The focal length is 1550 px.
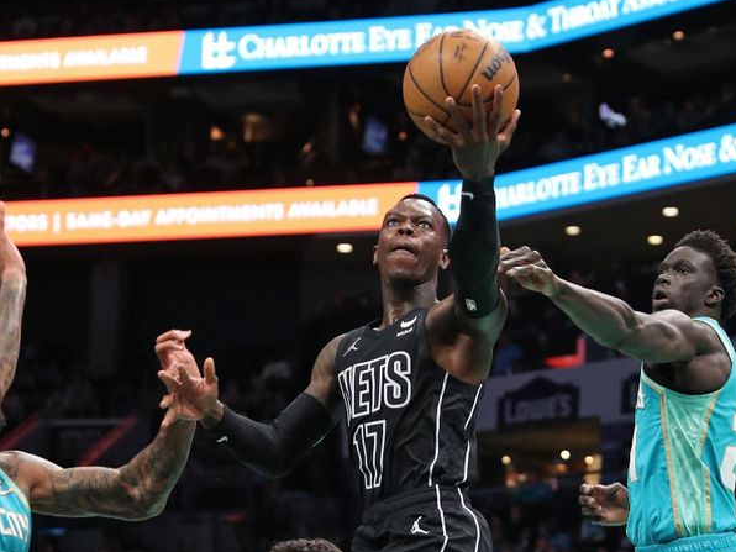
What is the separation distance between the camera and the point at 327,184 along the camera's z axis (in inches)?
1170

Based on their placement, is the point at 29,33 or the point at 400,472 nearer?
the point at 400,472

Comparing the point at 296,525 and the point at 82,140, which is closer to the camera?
the point at 296,525

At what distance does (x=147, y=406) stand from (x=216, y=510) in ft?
15.0

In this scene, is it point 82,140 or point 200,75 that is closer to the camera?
point 200,75

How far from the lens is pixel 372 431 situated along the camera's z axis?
5462mm

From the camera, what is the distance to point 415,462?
5.34 meters

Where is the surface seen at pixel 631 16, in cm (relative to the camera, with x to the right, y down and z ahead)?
(465, -458, 2730)

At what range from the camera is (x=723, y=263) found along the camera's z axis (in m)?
6.37

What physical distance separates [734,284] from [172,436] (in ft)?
7.81

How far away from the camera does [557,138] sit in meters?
28.8

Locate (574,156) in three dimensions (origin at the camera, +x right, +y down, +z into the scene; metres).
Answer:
(3.71, -2.15, 27.75)

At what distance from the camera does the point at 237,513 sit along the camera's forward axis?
24148mm

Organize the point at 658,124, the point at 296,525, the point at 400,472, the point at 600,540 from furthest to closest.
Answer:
the point at 658,124 > the point at 296,525 > the point at 600,540 > the point at 400,472

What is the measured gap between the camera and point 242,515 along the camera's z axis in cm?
2382

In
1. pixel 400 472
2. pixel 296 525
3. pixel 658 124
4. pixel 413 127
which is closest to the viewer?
pixel 400 472

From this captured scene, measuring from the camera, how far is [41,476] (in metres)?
6.11

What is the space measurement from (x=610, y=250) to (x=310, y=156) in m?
6.43

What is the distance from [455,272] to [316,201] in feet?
80.5

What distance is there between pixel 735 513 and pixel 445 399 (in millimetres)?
1407

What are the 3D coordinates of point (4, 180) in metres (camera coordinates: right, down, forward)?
(-7.61, -1.99, 32.57)

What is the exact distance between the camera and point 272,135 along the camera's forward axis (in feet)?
117

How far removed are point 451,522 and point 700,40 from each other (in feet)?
84.5
